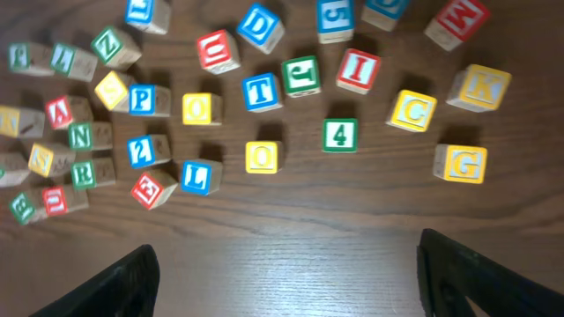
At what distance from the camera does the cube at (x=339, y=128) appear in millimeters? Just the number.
256
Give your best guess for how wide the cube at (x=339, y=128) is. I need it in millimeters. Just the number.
30
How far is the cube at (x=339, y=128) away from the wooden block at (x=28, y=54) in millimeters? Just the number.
353
